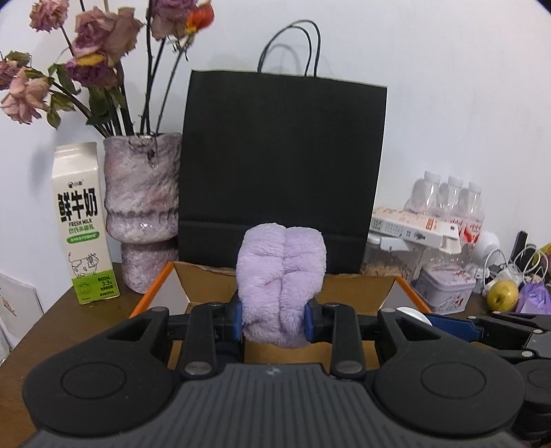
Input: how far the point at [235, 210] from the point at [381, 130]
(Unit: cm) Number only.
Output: 21.0
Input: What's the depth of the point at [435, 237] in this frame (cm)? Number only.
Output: 30.4
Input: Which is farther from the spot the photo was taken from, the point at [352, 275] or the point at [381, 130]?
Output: point at [352, 275]
